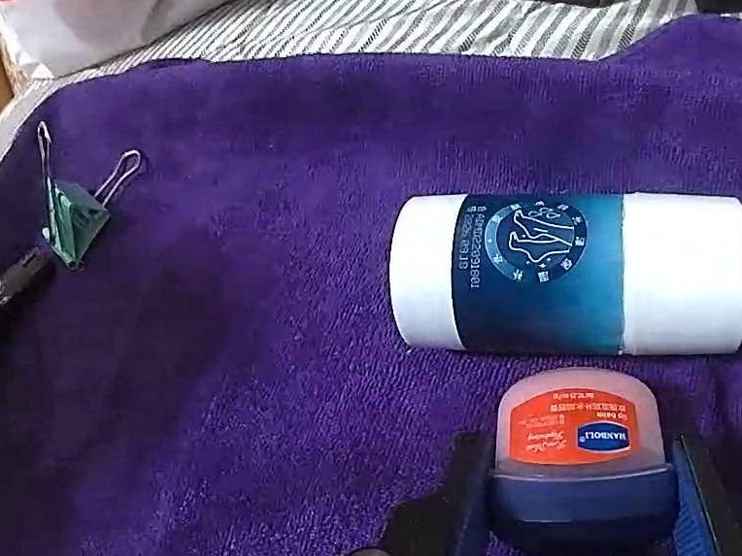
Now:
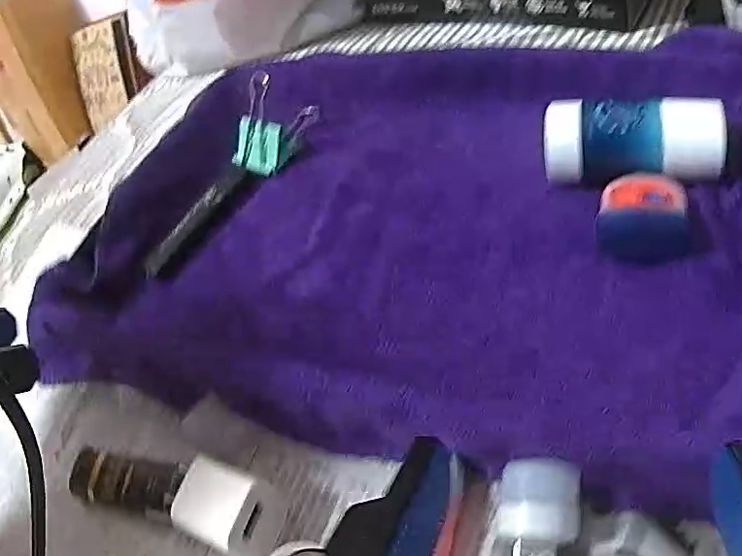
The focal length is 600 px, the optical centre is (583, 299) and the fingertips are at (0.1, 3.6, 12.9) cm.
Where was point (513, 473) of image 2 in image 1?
out of view
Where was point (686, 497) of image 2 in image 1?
out of view
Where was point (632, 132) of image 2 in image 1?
[562, 273]
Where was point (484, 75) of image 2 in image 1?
[348, 100]
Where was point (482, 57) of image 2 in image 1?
[340, 76]
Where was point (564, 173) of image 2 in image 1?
[430, 338]
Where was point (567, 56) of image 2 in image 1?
[477, 71]
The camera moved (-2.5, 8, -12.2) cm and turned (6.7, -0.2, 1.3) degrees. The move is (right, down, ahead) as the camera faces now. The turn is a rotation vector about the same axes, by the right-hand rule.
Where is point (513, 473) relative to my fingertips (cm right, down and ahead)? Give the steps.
In image 1: out of view, so can't triangulate
Depth by eye: about 16.5 cm
Right of the camera = (x - centre x) * depth / focal length = (513 - 583) * 16.5 / 600 = -1.9 cm
Down from the camera = (y - centre y) * depth / focal length = (473 - 299) * 16.5 / 600 = 4.8 cm
From the fingertips = (right, down, depth) - fingertips = (-1.9, 4.8, 16.5) - (0.1, 3.6, 12.9) = (-2.0, 1.2, 3.6) cm
Between the fingers? no
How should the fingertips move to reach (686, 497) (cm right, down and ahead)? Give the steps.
In image 1: out of view, so can't triangulate
Depth by eye: about 16.1 cm
Right of the camera: about 2.9 cm
Down from the camera: about 5.6 cm
From the fingertips = (right, down, depth) - fingertips = (2.9, 5.6, 16.1) - (0.1, 3.6, 12.9) = (2.8, 2.0, 3.2) cm
Between the fingers? no
